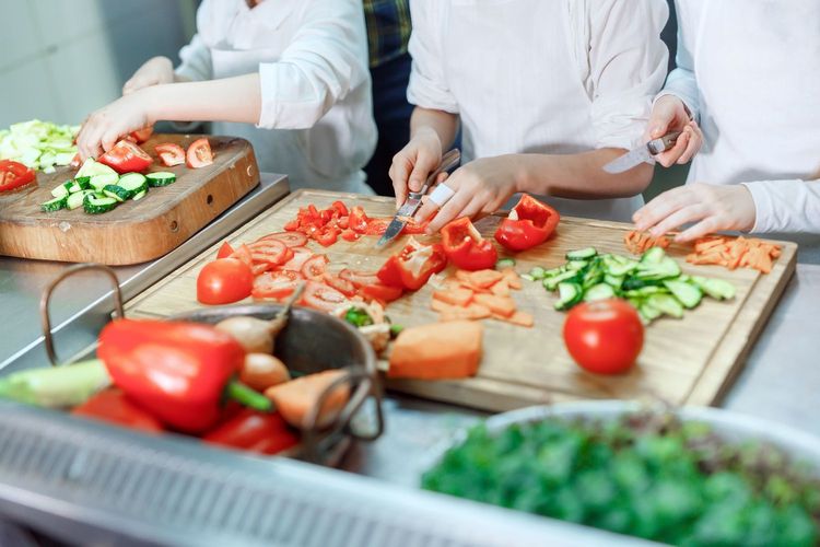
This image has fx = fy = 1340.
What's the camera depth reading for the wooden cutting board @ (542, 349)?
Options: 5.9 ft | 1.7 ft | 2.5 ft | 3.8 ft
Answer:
3.8 ft
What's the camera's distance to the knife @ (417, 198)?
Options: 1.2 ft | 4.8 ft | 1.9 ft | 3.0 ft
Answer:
4.8 ft
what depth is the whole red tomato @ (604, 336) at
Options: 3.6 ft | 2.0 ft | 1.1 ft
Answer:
3.6 ft
